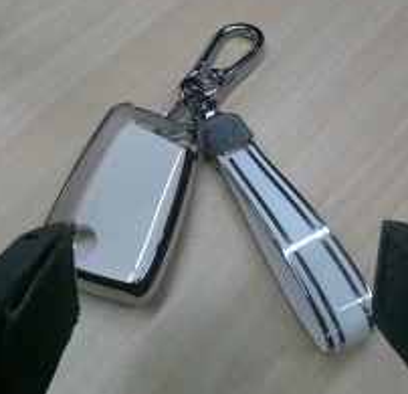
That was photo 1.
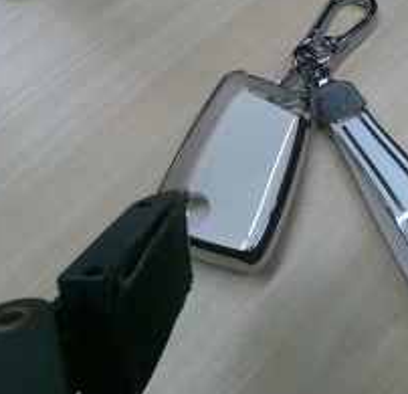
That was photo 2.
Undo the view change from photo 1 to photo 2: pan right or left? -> right
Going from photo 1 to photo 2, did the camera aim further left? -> yes
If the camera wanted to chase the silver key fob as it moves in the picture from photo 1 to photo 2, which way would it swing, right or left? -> right
